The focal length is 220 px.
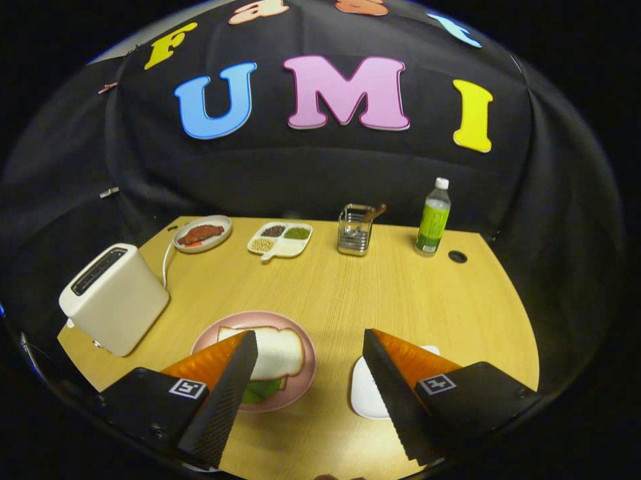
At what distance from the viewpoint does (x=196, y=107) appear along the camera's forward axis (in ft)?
1.815

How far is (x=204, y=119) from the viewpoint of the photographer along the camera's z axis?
58.7 cm

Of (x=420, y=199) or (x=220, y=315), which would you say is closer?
(x=220, y=315)

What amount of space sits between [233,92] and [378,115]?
0.483m

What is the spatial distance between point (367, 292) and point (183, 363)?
0.392 meters

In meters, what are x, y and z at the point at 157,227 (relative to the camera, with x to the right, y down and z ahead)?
(-0.845, -0.085, 0.908)

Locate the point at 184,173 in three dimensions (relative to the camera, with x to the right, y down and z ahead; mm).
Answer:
(-549, -322, 731)

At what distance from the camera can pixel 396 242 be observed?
0.614 metres

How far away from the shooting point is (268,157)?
670mm

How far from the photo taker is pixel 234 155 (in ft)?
2.215

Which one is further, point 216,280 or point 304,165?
point 304,165

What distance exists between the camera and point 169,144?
653mm

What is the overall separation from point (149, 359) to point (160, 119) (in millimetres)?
957

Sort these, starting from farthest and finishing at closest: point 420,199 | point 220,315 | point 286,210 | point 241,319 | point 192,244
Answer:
point 286,210 → point 420,199 → point 192,244 → point 220,315 → point 241,319

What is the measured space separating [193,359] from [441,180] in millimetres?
532

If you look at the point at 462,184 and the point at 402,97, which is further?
the point at 462,184

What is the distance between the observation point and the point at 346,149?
0.628 m

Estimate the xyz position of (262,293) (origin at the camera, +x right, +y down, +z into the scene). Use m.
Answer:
(-0.121, 0.129, 0.435)

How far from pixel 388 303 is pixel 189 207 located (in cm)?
89.5

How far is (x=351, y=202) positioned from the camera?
0.733 m

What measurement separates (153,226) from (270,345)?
40.20 inches

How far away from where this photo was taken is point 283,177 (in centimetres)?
71.0

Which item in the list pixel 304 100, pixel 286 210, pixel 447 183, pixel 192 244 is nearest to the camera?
pixel 447 183
